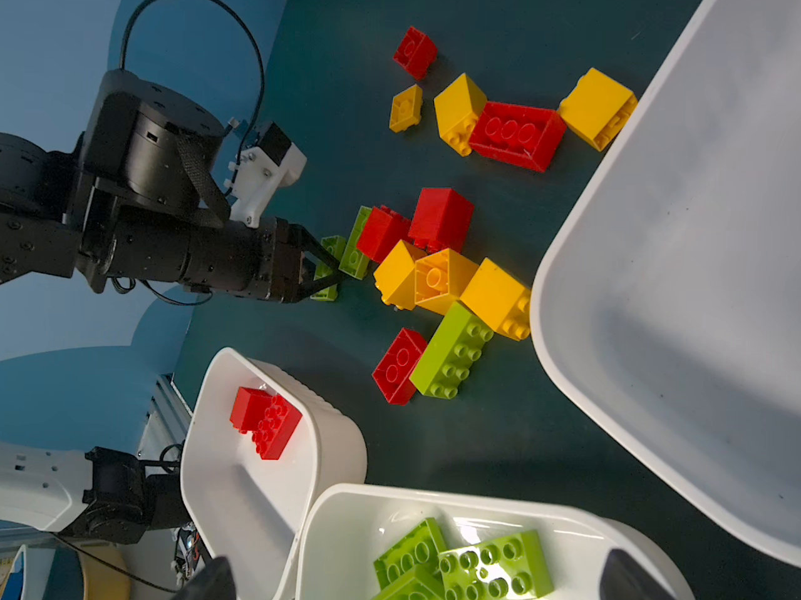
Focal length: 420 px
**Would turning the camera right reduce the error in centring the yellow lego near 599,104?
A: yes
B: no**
A: yes

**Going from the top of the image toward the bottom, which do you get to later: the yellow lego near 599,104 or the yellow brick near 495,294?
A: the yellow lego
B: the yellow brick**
B: the yellow brick

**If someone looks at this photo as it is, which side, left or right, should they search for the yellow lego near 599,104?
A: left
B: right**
B: right

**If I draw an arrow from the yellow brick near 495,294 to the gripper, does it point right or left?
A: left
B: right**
A: left

